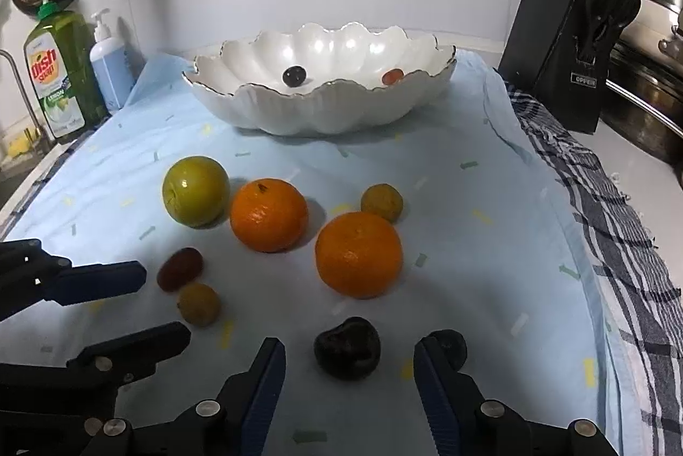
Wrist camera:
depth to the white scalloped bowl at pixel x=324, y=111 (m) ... 0.23
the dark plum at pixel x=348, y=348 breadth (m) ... 0.03
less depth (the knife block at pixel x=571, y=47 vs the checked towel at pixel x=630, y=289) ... checked towel
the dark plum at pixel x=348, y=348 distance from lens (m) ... 0.13
